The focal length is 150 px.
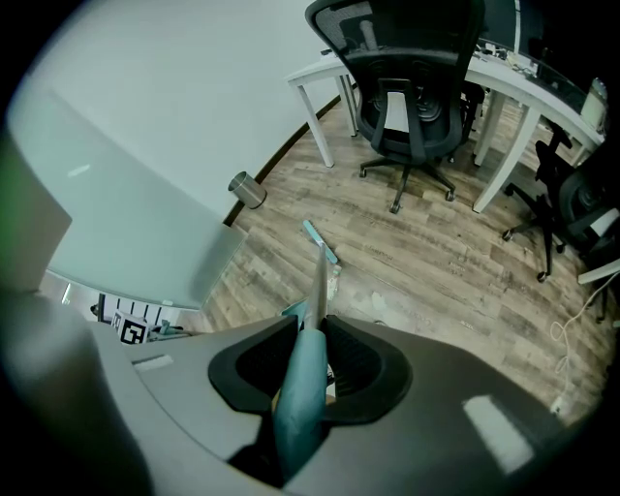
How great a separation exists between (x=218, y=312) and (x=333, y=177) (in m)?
1.498

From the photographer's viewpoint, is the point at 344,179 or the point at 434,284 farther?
the point at 344,179

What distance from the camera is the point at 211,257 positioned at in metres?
1.079

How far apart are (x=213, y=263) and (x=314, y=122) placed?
134.8 centimetres

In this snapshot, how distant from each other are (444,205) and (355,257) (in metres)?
0.662

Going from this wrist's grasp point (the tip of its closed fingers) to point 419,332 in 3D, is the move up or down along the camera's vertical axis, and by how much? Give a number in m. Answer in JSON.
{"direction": "down", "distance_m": 0.377}

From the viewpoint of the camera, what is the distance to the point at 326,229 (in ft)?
3.154

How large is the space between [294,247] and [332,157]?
2.976 feet

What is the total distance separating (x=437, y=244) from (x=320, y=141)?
40.94 inches

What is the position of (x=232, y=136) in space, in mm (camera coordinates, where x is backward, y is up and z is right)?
(-1041, 984, -736)

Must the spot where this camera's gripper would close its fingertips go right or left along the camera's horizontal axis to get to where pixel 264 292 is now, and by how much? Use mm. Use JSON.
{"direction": "left", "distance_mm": 330}

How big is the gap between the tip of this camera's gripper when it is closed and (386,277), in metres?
0.736

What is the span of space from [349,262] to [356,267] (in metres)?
0.057

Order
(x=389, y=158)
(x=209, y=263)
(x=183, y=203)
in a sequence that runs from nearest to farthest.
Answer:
(x=389, y=158), (x=183, y=203), (x=209, y=263)

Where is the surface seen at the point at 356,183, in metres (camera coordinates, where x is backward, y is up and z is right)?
(-1.009, 0.451, 0.324)

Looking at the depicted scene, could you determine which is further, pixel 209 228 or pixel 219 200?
pixel 219 200

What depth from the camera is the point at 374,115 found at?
1.695 feet

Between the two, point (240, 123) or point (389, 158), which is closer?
point (389, 158)

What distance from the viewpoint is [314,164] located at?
1.277m

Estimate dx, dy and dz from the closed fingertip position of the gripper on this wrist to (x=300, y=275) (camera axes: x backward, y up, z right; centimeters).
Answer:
(-80.2, -14.5, -7.2)

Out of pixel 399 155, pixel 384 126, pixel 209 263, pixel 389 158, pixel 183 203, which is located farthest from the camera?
pixel 209 263

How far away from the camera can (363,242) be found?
0.833 m

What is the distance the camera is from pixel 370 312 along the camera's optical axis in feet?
2.235

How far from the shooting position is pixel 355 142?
3.924ft

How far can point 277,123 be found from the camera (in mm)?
1292

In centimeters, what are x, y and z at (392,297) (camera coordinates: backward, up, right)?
(-66.5, -27.3, 40.6)

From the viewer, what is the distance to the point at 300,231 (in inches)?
40.88
